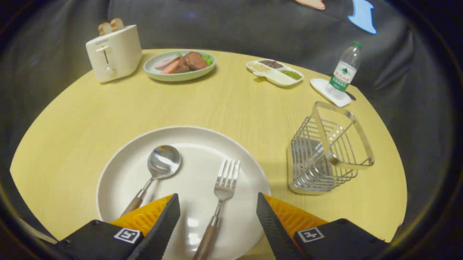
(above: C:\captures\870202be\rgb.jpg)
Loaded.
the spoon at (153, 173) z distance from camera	18.4 cm
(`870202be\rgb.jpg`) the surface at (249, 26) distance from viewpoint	49.2 cm
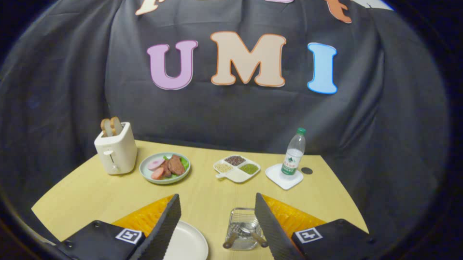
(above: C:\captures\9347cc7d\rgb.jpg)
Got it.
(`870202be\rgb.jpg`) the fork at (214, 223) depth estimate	14.6 cm
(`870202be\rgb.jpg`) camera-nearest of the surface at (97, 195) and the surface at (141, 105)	the surface at (97, 195)
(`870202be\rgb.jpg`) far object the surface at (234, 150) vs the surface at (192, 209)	the surface at (234, 150)
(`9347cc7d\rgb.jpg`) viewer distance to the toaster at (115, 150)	45.8 cm
